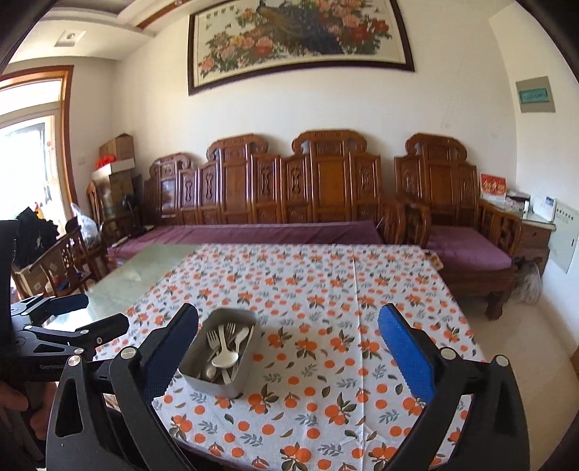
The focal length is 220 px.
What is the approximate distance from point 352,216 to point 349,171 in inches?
12.14

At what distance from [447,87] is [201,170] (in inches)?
82.51

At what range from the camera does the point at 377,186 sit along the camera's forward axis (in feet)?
4.567

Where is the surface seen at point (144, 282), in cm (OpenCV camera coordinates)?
(-56.3, 14.9, 73.2)

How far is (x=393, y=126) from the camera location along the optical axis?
1.282 m

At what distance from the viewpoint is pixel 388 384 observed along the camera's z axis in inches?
12.84

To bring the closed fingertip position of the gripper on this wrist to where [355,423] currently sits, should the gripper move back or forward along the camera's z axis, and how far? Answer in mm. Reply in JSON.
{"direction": "forward", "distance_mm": 138}

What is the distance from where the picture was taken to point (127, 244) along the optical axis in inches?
57.44

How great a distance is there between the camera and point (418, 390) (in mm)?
62

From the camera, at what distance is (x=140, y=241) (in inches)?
58.67

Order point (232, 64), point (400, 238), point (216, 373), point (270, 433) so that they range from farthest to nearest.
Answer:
1. point (232, 64)
2. point (400, 238)
3. point (216, 373)
4. point (270, 433)

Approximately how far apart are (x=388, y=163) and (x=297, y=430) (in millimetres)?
1585

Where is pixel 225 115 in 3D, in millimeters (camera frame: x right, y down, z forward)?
(-495, -1025, 1510)

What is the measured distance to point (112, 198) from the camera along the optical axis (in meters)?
1.561

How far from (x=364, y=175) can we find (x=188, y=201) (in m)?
1.424

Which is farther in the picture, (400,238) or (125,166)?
(125,166)

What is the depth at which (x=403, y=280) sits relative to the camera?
2.057 ft

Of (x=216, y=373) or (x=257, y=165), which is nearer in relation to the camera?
(x=216, y=373)

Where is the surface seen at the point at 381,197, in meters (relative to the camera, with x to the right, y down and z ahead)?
(0.607, -0.309, 1.348)

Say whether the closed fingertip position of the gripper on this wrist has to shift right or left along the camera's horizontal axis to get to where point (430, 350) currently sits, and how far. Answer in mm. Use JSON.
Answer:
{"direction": "right", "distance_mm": 56}

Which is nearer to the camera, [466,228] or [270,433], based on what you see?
[270,433]

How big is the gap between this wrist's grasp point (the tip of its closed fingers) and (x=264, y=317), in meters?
0.449

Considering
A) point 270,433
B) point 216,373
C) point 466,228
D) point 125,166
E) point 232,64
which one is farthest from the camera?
point 125,166

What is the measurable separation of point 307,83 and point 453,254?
1446 millimetres

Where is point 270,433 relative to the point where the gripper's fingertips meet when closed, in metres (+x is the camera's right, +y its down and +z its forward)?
(-0.029, 0.271, 0.137)

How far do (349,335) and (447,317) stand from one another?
275mm

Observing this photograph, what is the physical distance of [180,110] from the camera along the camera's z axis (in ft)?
5.096
